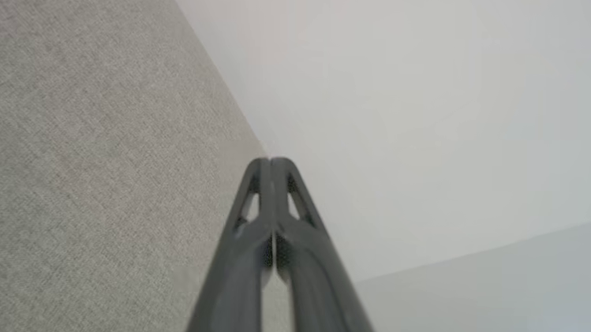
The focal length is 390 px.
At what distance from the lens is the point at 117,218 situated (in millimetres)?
219

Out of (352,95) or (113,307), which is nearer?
(113,307)

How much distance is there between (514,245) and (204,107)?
75.0cm

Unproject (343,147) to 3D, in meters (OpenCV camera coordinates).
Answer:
(0.085, -0.035, 0.712)

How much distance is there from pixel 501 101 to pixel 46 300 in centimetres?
65.2

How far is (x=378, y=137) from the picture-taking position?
27.30 inches

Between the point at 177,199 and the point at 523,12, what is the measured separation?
1.734 feet

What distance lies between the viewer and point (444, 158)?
0.71 meters

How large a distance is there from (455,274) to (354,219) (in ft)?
0.93

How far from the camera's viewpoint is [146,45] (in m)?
0.30

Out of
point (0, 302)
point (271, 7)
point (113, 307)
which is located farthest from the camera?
point (271, 7)

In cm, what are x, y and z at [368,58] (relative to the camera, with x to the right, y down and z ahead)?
(11.4, -16.8, 59.9)

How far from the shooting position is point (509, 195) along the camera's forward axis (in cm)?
76.0

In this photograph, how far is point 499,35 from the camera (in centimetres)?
55.7

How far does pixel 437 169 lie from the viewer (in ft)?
2.39

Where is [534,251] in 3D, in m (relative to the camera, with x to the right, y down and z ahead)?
(0.487, 0.173, 0.850)

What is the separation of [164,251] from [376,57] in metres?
0.46

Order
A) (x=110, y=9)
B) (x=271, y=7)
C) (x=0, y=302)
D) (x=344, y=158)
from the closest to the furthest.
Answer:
(x=0, y=302), (x=110, y=9), (x=271, y=7), (x=344, y=158)

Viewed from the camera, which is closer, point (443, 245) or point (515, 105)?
point (515, 105)

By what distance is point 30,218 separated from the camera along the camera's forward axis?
0.569 feet

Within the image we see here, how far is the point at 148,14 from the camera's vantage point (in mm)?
320

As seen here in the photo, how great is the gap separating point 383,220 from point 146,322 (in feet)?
2.14
